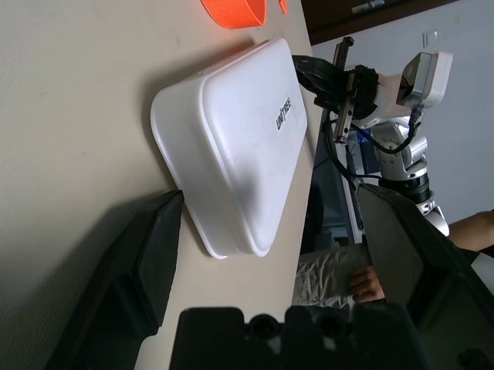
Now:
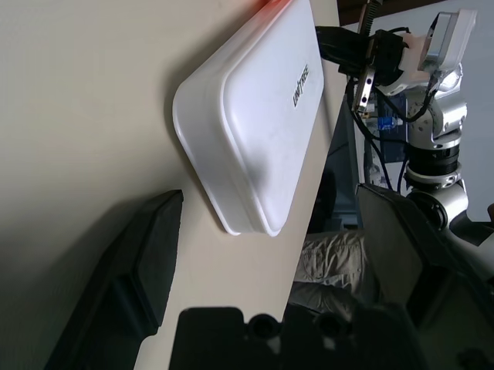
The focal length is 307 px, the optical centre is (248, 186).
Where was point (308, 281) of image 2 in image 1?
[304, 306]
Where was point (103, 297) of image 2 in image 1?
on the gripper
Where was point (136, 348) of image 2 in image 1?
on the gripper
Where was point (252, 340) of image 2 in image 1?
on the gripper
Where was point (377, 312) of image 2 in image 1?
on the gripper
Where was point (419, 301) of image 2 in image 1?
on the gripper
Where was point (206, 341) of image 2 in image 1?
on the gripper
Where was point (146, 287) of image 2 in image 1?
on the gripper
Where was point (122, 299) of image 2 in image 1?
on the gripper
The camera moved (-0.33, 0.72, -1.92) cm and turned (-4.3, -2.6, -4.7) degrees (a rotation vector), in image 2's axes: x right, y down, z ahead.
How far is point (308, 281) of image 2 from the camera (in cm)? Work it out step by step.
Same point in image 1: (304, 306)
Lens distortion: small
Without the rotation = (304, 306) rotated by (4.3, 2.6, 4.7) degrees = (308, 286)
Parallax in y = 286 - 281 = 5 px, too small to triangulate
Estimated depth ≈ 92.8 cm
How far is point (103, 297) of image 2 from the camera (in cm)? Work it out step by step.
Same point in image 1: it moves with the camera, so can't triangulate
Estimated depth ≈ 7.0 cm
